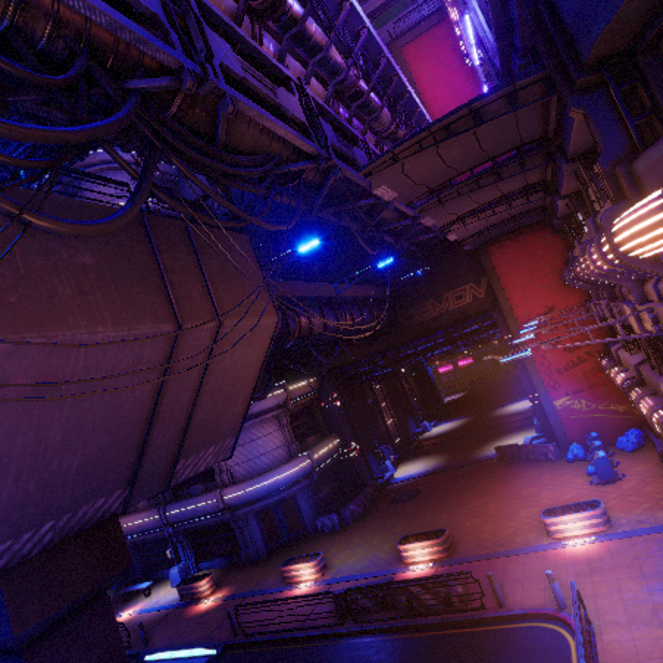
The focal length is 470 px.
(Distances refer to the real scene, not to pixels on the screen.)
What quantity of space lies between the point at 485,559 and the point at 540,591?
332 centimetres

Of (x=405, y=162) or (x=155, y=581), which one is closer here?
(x=405, y=162)

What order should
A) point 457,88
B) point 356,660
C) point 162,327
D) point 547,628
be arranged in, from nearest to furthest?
point 162,327 < point 547,628 < point 356,660 < point 457,88

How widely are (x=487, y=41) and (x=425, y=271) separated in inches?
695

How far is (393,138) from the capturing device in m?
21.0

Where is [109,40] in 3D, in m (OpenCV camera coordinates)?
(-3.29, -4.30, 6.76)

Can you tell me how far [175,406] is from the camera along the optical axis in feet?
36.9

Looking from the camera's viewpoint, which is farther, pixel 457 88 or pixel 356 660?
pixel 457 88

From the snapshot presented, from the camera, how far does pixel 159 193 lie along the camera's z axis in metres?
7.22

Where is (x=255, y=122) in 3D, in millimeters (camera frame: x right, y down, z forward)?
(-1709, -4636, 10295)

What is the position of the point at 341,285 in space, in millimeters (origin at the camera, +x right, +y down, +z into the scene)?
(495, -2386, 24414)

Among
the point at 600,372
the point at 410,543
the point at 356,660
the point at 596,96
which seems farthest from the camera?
the point at 600,372

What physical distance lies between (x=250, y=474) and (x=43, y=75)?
1012 inches

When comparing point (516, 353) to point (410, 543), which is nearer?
point (516, 353)

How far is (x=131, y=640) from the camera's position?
2320cm

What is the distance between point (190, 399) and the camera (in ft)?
38.3

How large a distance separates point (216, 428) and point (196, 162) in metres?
7.78

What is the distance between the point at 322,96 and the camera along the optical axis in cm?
1521

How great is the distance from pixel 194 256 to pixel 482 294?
2208cm

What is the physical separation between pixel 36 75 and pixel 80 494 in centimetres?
779

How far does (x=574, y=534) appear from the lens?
17830 mm

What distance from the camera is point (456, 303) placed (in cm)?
3018

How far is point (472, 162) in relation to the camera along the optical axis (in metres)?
12.6
